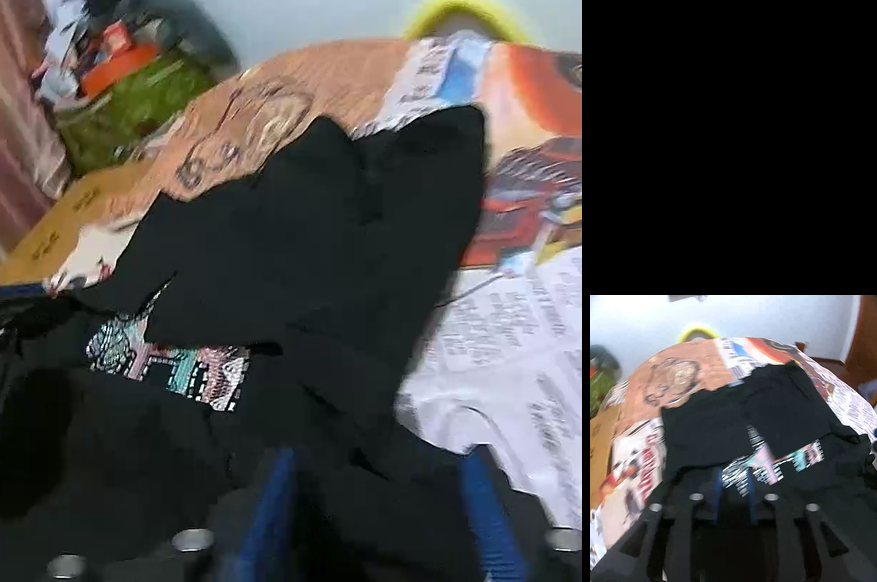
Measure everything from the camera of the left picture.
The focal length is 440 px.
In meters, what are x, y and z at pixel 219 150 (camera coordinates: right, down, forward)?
(-0.110, -0.206, 0.622)

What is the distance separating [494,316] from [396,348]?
0.162 feet

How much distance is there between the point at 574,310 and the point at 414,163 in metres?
0.14

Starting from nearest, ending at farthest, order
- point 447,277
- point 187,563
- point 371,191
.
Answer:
point 187,563
point 447,277
point 371,191

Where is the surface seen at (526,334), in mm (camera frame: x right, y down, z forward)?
(102, 17, 172)

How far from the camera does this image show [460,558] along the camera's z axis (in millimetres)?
117

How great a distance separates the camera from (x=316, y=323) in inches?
8.12

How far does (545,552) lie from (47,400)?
290 millimetres

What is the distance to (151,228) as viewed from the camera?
42.2 centimetres

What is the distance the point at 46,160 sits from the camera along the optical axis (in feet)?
5.36

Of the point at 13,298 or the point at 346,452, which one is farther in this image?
the point at 13,298

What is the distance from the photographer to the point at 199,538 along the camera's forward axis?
75 millimetres

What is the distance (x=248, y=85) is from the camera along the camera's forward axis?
25.73 inches

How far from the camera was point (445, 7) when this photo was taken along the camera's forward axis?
105.7 centimetres

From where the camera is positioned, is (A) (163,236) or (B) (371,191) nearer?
(B) (371,191)

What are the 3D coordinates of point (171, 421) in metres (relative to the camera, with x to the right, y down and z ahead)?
(-0.061, 0.062, 0.205)

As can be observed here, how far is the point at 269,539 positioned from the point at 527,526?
0.05 meters

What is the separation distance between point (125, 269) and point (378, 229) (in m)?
0.22

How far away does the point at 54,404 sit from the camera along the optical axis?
0.25 metres

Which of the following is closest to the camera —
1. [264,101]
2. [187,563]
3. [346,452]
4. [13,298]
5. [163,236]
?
[187,563]

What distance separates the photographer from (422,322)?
18.7 cm

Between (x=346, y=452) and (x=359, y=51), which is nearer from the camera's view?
(x=346, y=452)

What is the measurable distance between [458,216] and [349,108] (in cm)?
33.1
